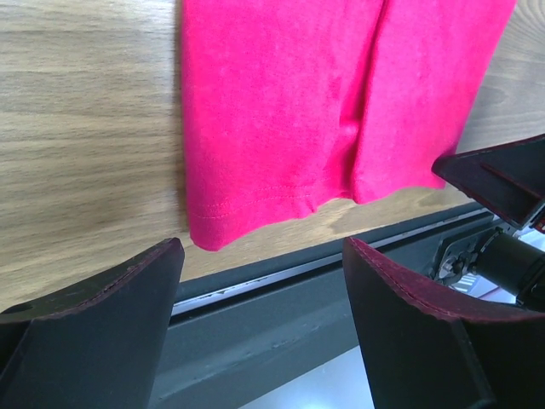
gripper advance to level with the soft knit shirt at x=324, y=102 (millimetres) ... 78
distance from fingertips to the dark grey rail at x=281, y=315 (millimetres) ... 133
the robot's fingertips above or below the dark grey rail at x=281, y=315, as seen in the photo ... above
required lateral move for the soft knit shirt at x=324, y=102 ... right
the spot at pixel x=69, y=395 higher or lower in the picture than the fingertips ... lower
